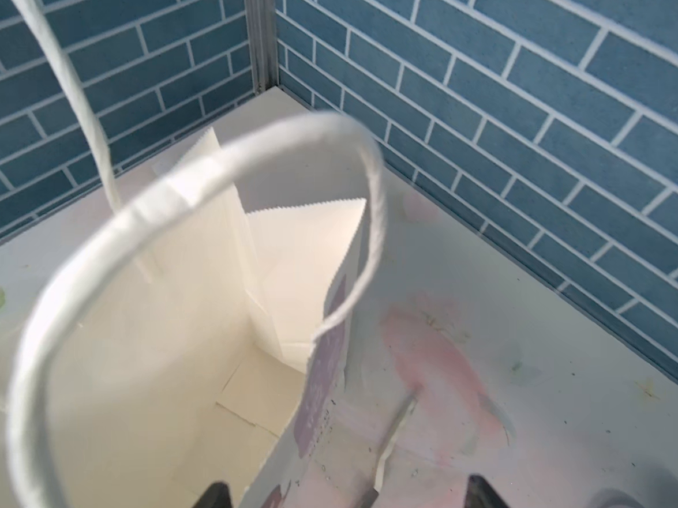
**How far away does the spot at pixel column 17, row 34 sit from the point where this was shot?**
approximately 424 millimetres

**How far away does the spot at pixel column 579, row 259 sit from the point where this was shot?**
approximately 480 millimetres

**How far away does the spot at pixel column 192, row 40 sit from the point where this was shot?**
approximately 579 millimetres

